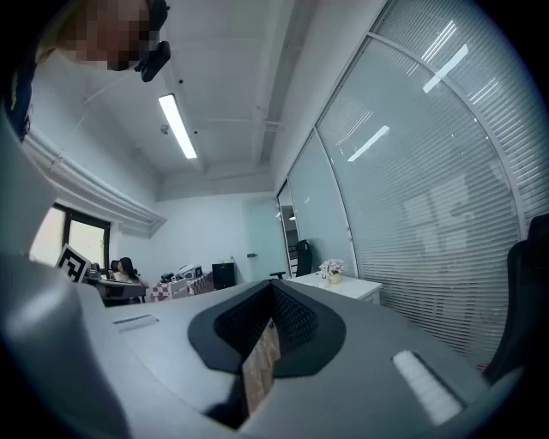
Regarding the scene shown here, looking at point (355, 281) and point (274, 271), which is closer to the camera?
point (355, 281)

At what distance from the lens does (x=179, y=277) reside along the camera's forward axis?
1.532 m

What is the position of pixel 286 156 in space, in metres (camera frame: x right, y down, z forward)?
(0.229, -1.123, 2.277)

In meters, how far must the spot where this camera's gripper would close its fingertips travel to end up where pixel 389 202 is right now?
0.953

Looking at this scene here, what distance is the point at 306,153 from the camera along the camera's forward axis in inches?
64.02

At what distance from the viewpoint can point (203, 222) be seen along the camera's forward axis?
2.773m

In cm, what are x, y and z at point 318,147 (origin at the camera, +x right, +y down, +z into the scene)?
(50.8, -79.4, 134.9)

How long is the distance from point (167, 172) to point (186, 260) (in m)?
2.442

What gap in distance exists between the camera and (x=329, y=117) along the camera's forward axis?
106.6 cm

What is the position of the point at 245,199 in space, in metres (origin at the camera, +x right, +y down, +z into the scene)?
(-0.711, -0.425, 3.119)

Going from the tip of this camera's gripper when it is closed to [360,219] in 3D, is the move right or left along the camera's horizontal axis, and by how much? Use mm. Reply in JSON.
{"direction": "right", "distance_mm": 695}

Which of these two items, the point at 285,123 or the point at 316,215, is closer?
the point at 316,215

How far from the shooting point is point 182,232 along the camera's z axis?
2.612 meters

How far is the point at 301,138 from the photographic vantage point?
5.440 ft

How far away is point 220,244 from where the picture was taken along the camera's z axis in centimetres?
271.1

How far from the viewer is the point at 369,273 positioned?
2.745 feet

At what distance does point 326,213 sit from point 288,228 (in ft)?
5.847

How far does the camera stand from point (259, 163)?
3516 mm

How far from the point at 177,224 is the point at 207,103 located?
261.7cm

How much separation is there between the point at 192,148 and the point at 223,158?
1350 millimetres

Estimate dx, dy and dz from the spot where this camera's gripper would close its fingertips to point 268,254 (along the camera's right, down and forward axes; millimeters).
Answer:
(-142, 799, 2742)

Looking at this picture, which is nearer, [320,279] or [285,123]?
[320,279]

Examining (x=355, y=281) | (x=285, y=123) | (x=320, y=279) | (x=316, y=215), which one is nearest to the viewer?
(x=355, y=281)

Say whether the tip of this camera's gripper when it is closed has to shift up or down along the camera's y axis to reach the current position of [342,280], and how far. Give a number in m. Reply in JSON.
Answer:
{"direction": "down", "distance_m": 0.487}

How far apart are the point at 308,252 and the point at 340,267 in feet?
2.204

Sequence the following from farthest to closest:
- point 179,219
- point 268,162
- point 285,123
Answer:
point 268,162 → point 179,219 → point 285,123

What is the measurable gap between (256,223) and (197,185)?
1.858m
